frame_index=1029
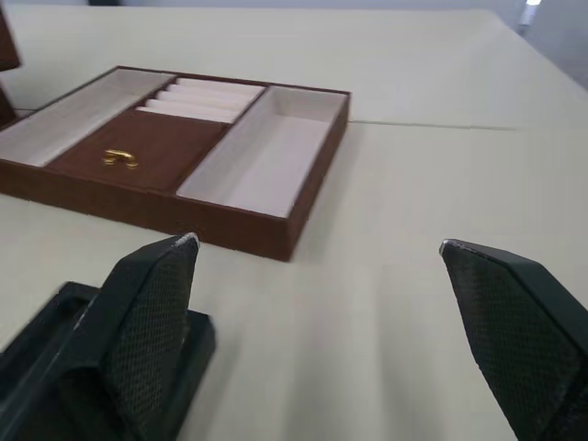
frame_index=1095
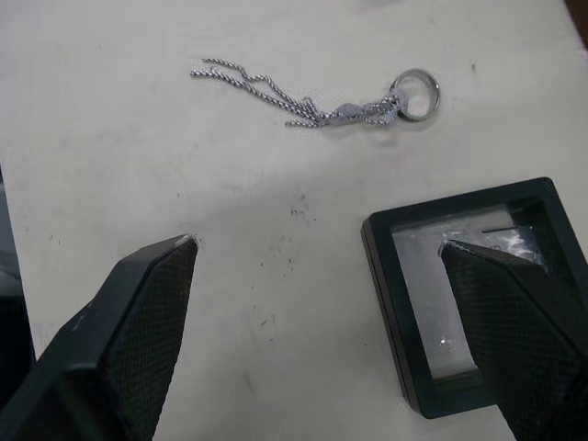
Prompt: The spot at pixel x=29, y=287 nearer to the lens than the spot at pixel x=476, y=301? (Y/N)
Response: N

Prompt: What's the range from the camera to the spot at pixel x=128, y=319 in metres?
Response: 0.061 m

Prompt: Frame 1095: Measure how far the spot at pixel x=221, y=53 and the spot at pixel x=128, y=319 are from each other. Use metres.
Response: 0.144 m

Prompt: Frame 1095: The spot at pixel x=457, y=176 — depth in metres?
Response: 0.155 m

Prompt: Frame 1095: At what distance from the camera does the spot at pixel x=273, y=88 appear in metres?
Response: 0.164 m

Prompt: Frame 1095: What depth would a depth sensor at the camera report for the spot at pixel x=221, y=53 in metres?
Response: 0.169 m

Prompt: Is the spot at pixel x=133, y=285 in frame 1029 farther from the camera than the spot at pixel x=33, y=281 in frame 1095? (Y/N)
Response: N

